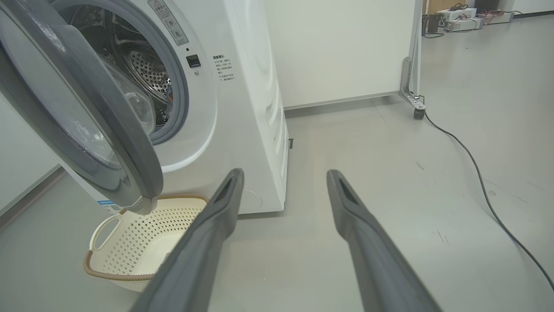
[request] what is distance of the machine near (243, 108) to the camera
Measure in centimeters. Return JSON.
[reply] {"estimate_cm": 43.5}
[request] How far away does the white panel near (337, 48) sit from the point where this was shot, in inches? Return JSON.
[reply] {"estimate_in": 35.5}
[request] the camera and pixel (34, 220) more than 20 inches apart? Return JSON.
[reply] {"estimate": true}
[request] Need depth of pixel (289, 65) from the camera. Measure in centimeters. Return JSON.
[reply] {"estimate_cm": 95.0}
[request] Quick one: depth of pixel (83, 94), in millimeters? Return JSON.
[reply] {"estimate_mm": 211}
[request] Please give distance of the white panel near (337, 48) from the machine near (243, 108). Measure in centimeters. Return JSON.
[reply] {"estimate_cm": 68.7}
